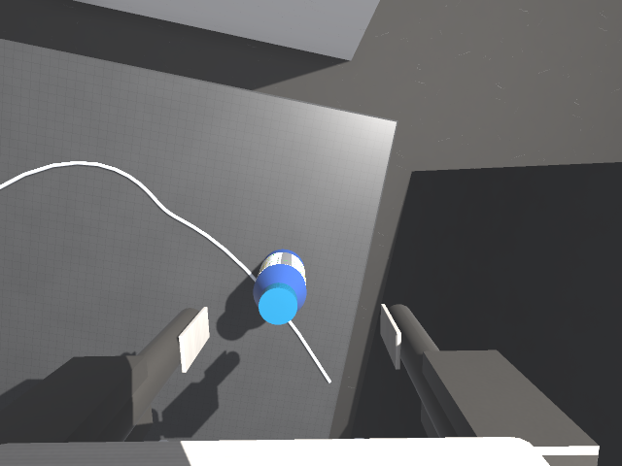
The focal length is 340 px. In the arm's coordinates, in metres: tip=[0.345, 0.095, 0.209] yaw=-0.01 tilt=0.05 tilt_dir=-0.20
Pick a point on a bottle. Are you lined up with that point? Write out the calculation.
Bottle: pixel (280, 286)
Spot straight below the gripper: (295, 238)
Offset right in the picture ~ -0.012 m
Offset up in the picture ~ -0.019 m
Picture right, in the arm's axes = (cos(yaw), sin(yaw)) = (cos(-0.01), sin(-0.01)) = (1.000, -0.010)
Picture up, in the arm's axes = (-sin(yaw), cos(yaw)) = (0.010, 1.000)
Move = offset right * picture right + offset up * picture up = -0.012 * (1.000, -0.010) + (-0.019) * (0.010, 1.000) = (-0.012, -0.019) m
Goal = tip + move = (0.345, 0.095) + (-0.012, -0.019) = (0.333, 0.076) m
Length of the move = sqrt((-0.012)**2 + (-0.019)**2) = 0.022 m
Lined up (within 0.02 m)? 0.022 >= 0.02, so no
